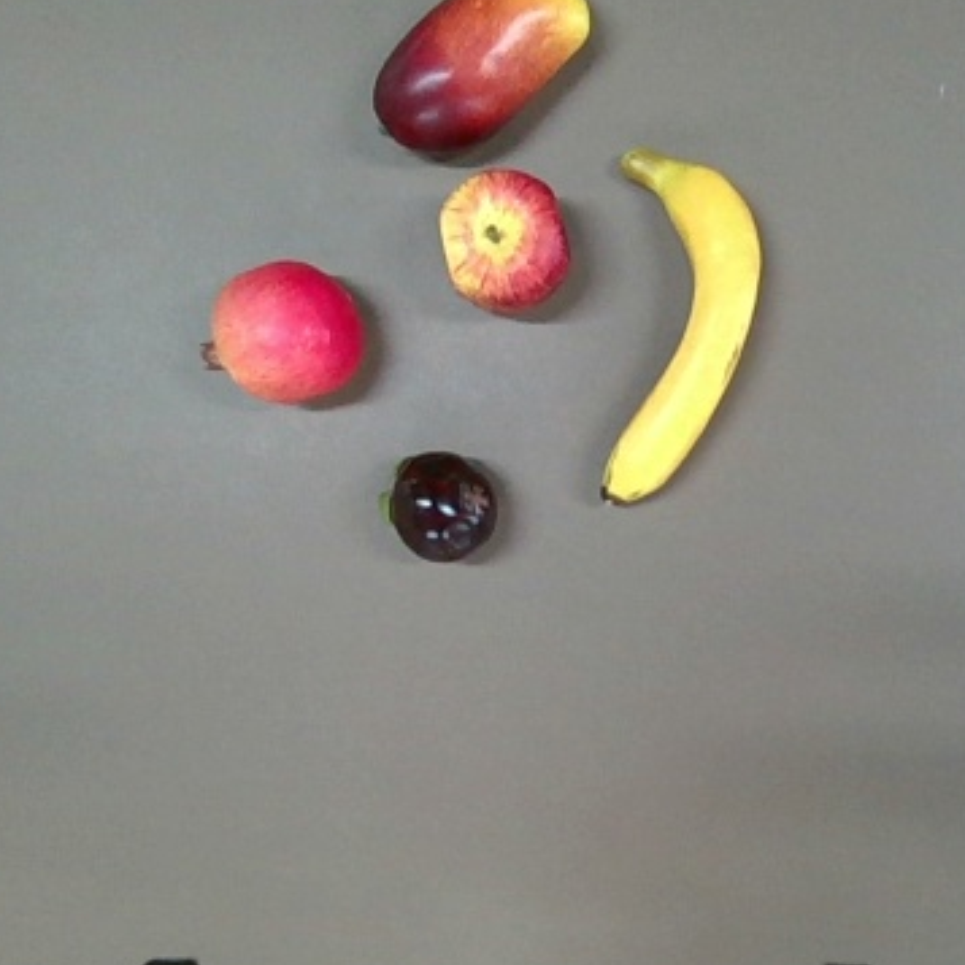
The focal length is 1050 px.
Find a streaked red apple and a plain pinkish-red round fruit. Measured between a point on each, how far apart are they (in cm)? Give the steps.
Streaked red apple: pixel (504, 233), depth ≈ 53.2 cm
Plain pinkish-red round fruit: pixel (287, 328), depth ≈ 54.3 cm
Offset in the image plane ≈ 12.2 cm
Depth offset = 54.3 - 53.2 = 1.1 cm
Distance = sqrt(offset in the image plane^2 + depth offset^2) = sqrt(12.2^2 + 1.1^2) = 12.2 cm
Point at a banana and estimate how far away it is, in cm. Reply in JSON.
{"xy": [709, 212], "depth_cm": 55.0}
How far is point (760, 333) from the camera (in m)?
0.59
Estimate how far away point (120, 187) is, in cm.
60.4
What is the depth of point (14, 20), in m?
0.59
